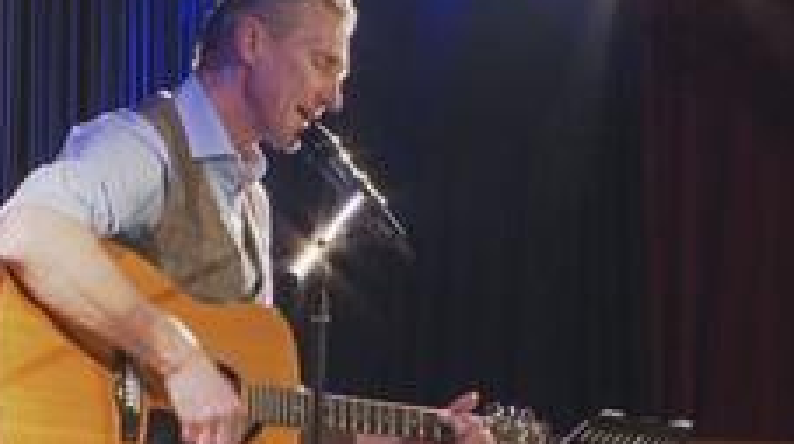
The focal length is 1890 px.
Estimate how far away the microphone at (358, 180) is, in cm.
256.8
